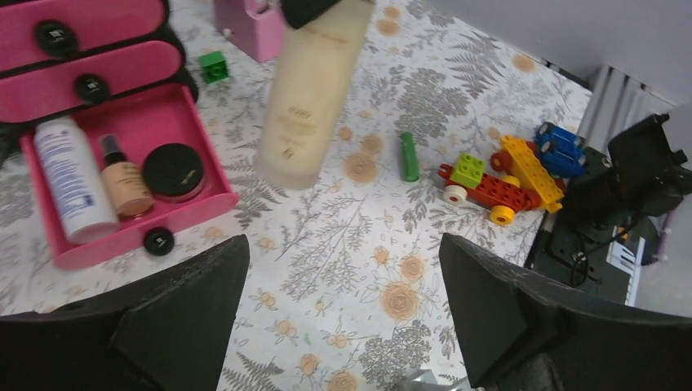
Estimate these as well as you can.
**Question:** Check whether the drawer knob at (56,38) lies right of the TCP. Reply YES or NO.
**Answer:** NO

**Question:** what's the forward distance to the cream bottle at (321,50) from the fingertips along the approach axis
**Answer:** Approx. 0.087 m.

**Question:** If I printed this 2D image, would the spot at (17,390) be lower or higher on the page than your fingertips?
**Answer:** The spot at (17,390) is lower in the 2D image.

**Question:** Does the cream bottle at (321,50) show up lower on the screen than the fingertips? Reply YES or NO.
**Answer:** NO.

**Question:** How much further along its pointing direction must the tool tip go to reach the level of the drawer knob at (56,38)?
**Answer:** Approximately 0.201 m.

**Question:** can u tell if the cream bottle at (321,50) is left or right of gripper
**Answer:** Easy: left.

